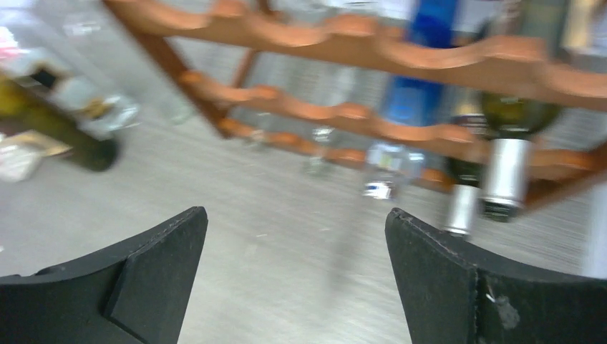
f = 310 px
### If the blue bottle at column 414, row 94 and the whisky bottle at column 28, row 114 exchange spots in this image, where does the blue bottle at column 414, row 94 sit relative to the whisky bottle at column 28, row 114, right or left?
left

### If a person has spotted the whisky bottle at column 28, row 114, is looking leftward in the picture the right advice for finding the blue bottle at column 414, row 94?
no

